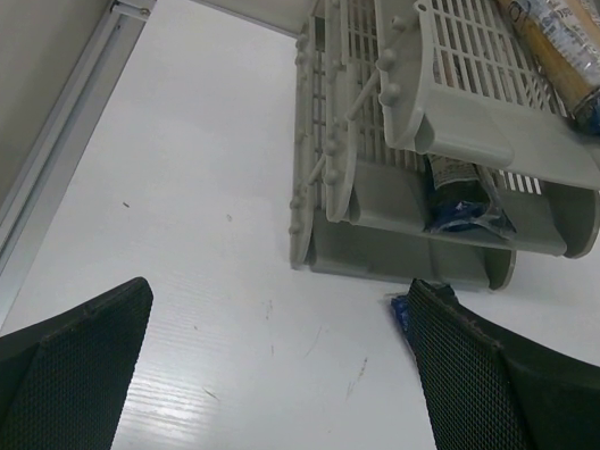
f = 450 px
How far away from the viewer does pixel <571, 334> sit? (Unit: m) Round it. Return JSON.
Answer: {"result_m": 0.52}
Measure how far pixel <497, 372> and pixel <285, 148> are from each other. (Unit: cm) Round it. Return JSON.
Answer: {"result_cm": 46}
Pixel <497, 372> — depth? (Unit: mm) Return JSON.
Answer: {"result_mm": 80}
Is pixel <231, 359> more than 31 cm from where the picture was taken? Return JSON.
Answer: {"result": true}
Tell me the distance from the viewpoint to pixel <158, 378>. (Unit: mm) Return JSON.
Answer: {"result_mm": 372}
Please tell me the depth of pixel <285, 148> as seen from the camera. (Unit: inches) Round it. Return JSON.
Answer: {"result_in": 20}
